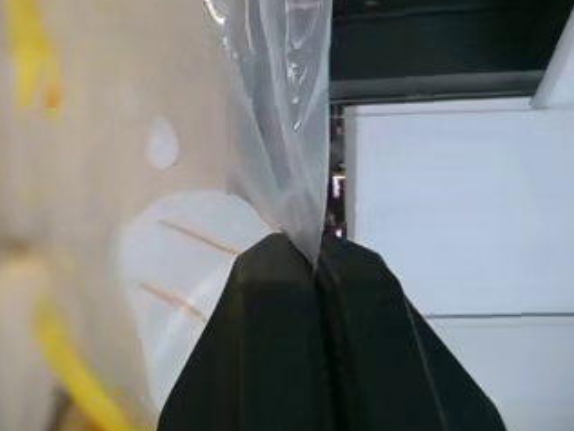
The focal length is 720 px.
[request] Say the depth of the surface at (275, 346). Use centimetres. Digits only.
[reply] 7.0
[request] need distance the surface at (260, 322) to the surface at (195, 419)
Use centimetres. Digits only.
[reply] 1.2
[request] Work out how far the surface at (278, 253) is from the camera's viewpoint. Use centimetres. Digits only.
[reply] 8.6
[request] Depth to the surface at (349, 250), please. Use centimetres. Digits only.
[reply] 8.5
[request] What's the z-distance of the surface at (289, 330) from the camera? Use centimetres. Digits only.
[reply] 7.2
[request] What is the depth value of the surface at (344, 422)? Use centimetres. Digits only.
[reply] 6.7
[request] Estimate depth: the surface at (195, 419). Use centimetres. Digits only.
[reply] 6.6
